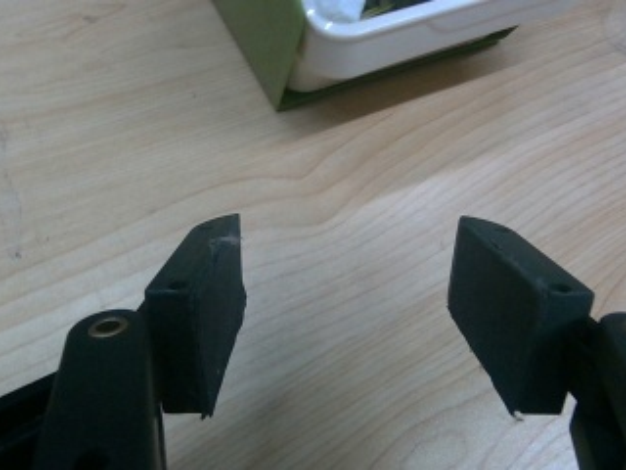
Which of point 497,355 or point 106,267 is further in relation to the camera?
point 106,267

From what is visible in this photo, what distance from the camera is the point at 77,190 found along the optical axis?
0.613 feet

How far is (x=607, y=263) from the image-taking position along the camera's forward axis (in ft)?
0.579

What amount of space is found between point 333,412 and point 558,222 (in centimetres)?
12.7

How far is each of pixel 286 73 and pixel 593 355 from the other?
15.0cm

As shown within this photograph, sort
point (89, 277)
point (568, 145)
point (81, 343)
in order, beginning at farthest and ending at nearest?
point (568, 145) → point (89, 277) → point (81, 343)

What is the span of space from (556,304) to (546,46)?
23.0cm

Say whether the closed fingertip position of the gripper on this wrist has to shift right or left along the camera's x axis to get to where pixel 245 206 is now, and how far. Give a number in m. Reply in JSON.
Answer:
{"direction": "left", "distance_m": 0.038}

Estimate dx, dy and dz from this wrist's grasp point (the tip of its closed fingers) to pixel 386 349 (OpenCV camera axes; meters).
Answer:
(0.019, 0.035, 0.044)

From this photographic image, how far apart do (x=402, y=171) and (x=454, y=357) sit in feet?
0.282

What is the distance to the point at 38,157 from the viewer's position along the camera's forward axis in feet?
0.638

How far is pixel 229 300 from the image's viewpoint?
0.305 feet

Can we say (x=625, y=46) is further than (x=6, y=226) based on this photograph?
Yes

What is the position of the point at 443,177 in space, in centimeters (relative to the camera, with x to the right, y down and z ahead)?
(6.0, -2.7, 19.6)

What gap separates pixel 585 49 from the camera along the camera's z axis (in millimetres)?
242

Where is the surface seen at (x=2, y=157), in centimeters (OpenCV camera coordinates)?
(-14.4, -3.6, 19.4)

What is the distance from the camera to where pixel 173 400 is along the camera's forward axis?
0.077 metres

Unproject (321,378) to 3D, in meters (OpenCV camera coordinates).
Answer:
(0.003, 0.052, 0.152)

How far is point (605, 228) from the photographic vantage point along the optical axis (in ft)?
0.605

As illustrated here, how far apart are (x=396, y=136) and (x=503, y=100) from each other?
64mm

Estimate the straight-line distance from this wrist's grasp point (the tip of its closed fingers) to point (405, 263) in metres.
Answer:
0.068

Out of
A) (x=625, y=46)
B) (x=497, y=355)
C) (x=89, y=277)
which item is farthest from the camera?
(x=625, y=46)

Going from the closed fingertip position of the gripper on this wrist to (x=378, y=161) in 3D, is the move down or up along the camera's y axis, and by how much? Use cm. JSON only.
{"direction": "up", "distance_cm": 4.2}

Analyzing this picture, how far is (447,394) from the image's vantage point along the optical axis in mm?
150

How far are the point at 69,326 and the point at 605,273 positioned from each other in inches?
8.38

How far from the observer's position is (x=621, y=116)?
0.712 ft

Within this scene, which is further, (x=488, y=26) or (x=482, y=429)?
(x=488, y=26)
